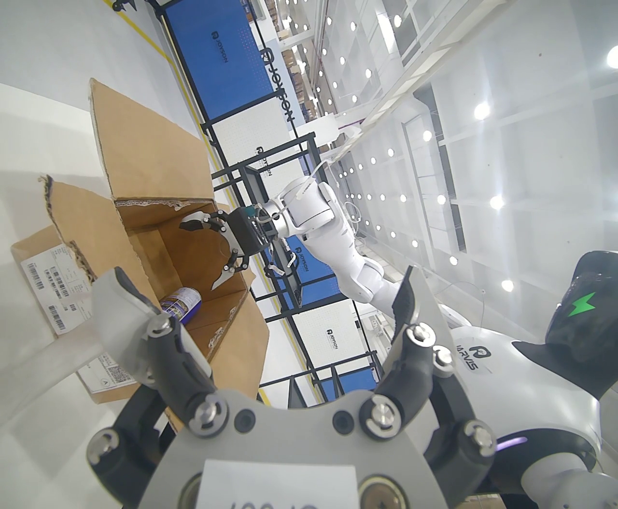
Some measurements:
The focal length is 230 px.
Query: The surface at (467,126) is how far from the camera?
Result: About 4.02m
Query: What's the depth to the can?
Result: About 0.44m
